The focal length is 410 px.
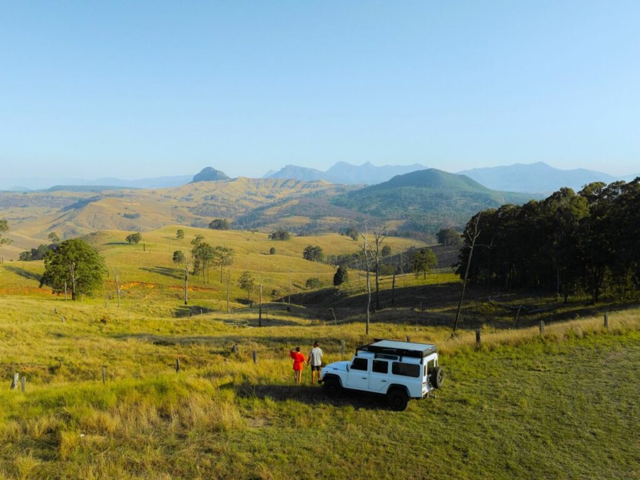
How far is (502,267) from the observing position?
71.0m

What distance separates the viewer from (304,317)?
7244cm

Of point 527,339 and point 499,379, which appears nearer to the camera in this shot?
point 499,379

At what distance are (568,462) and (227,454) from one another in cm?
982

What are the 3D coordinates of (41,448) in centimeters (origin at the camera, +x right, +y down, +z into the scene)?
(-846, 633, 1241)

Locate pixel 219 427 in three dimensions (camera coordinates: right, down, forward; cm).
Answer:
(-338, 631, 1377)

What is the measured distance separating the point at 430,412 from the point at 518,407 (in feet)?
11.1

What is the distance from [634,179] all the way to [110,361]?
64652 millimetres

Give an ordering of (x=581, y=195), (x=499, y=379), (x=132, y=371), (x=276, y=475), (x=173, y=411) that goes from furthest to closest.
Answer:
1. (x=581, y=195)
2. (x=132, y=371)
3. (x=499, y=379)
4. (x=173, y=411)
5. (x=276, y=475)

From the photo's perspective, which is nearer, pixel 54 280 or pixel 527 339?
pixel 527 339

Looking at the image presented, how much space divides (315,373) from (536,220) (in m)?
49.1

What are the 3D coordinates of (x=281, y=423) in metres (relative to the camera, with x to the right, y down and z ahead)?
(-1.36, 6.47, 14.41)

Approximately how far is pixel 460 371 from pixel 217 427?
1217cm

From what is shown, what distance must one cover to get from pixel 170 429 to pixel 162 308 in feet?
202

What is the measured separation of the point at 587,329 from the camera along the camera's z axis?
2603cm

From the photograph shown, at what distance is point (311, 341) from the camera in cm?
3719

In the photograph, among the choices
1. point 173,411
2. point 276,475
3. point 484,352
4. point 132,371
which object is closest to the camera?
point 276,475

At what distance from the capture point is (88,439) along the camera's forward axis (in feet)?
41.7

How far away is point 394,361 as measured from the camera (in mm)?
15453

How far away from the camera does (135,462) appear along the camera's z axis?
11414 mm

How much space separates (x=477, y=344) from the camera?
24.6m

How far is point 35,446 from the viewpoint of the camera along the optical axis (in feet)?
41.0

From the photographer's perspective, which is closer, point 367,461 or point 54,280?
point 367,461
